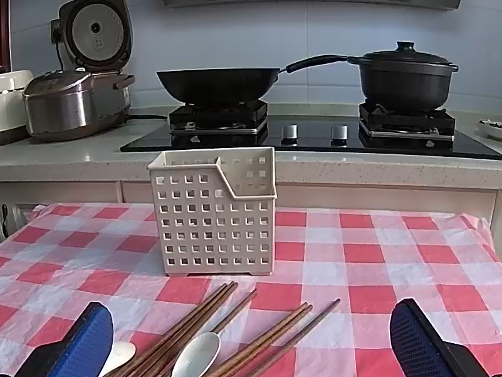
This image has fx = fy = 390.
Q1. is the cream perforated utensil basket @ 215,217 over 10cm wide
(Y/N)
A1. Y

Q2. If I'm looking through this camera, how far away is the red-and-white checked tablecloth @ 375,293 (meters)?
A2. That's 0.440m.

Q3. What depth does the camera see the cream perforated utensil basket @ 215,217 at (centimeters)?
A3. Maybe 45.8cm.

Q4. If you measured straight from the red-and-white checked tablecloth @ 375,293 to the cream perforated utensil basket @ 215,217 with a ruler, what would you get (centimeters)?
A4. ~21.2cm

